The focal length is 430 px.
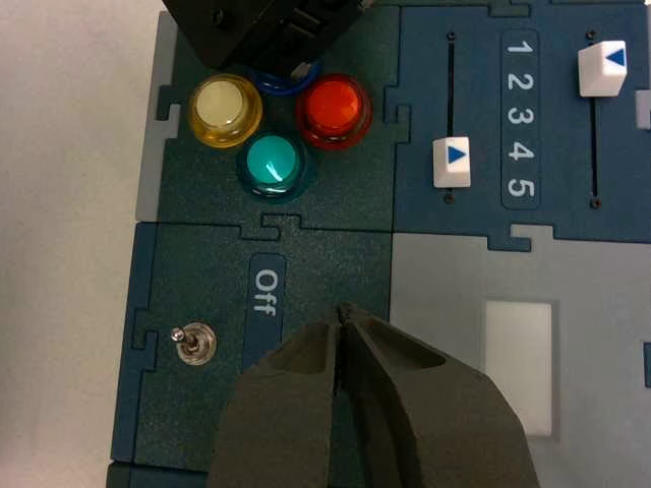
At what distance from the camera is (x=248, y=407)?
0.073 m

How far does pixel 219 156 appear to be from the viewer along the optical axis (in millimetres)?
181

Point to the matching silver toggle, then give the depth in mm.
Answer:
(192, 345), 167 mm

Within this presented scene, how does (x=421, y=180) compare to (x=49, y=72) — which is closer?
(x=421, y=180)

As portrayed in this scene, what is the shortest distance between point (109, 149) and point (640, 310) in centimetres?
29.4

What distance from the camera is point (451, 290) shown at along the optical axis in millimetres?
168

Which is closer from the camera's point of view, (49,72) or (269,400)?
(269,400)

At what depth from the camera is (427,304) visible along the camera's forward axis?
168 mm

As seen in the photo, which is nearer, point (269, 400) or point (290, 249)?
point (269, 400)

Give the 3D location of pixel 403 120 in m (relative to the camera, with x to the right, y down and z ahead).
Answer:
(0.032, -0.050, 0.177)

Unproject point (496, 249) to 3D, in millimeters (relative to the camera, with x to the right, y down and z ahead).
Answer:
(66, 2, 168)

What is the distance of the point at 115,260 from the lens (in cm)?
26.7

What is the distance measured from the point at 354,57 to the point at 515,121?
7.0 cm

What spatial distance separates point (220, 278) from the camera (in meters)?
0.176

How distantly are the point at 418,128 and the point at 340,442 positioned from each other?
127 millimetres

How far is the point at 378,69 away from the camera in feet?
0.591

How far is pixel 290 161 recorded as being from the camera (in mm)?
171

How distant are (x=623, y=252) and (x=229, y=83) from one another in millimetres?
167
